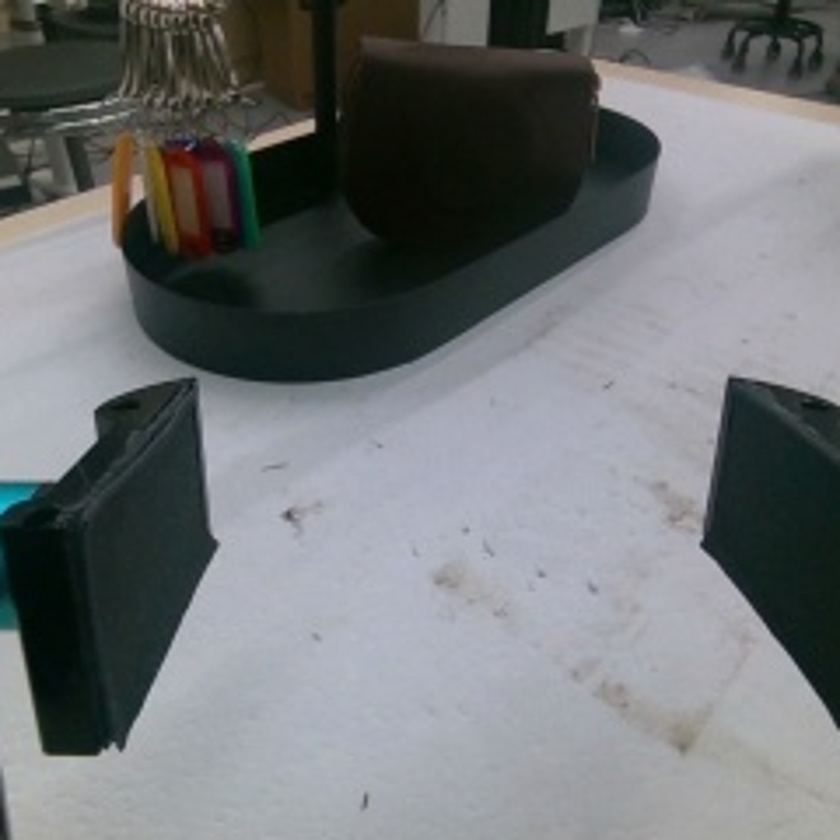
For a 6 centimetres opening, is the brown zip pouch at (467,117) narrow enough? No.
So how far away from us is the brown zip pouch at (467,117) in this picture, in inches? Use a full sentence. The z-distance from the camera to the brown zip pouch at (467,117) is 12.4 inches.
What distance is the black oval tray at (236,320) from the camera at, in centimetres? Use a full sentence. The distance from the camera to the black oval tray at (236,320) is 26.4 centimetres.
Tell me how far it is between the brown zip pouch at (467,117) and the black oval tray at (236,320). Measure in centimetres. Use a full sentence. A string stretched from the brown zip pouch at (467,117) to the black oval tray at (236,320) would measure 13.4 centimetres.
